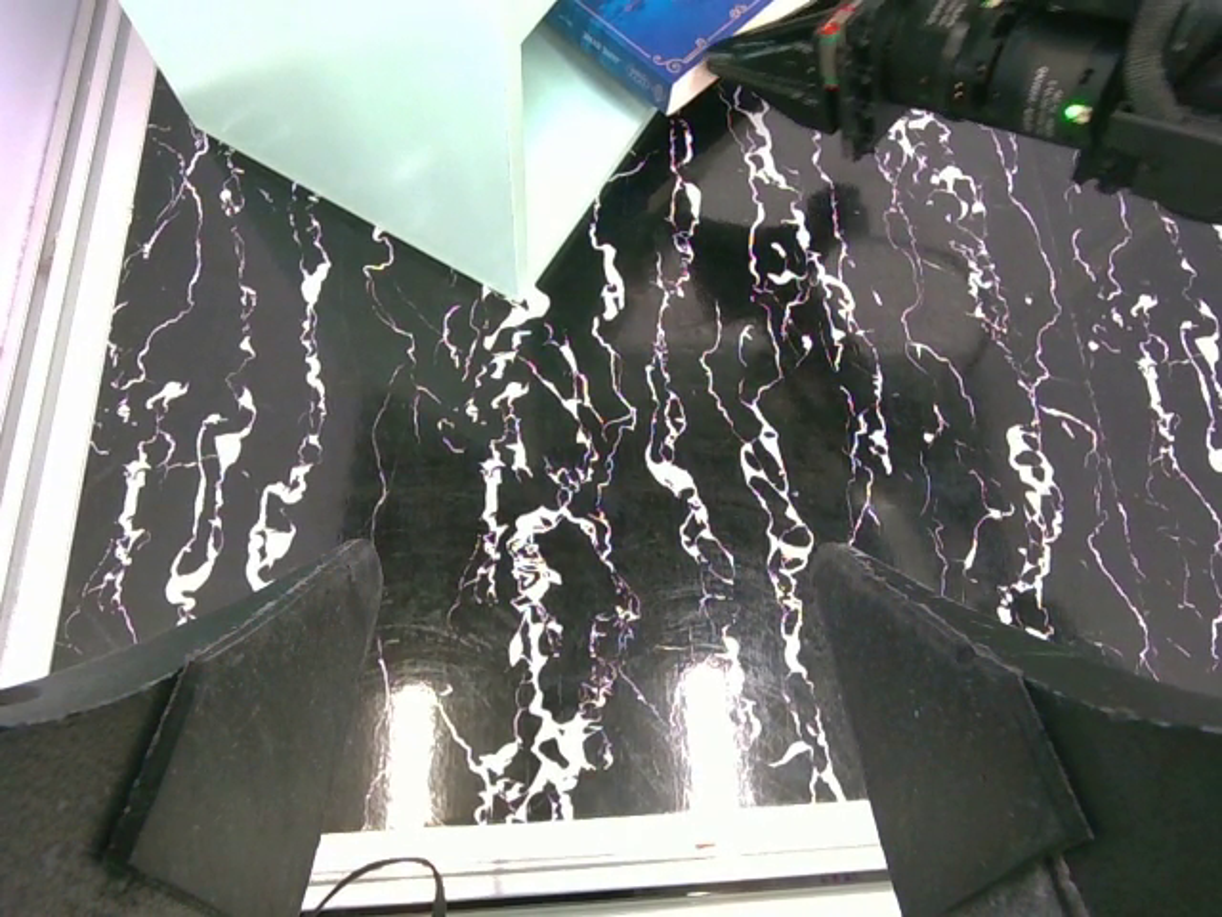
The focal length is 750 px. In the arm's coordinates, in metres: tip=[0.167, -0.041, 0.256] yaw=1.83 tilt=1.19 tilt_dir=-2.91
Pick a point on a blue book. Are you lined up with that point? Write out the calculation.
Blue book: at (652, 42)
Spot straight below the gripper: (572, 655)
Offset right in the image ≈ 0.036 m
Offset up in the image ≈ 0.346 m
Image right, in the arm's axes = (cos(yaw), sin(yaw)) = (cos(1.83), sin(1.83)) = (-0.256, 0.967)
Image up, in the arm's axes = (-sin(yaw), cos(yaw)) = (-0.967, -0.256)
Move = offset right × image right + offset up × image up = 0.036 × (-0.256, 0.967) + 0.346 × (-0.967, -0.256) = (-0.344, -0.054) m
Target = tip + move = (0.167, -0.041) + (-0.344, -0.054) = (-0.177, -0.095) m
Distance to move = √((-0.344)² + (-0.054)²) = 0.348 m
Lined up (within 0.02 m)? 0.348 ≥ 0.02, so no
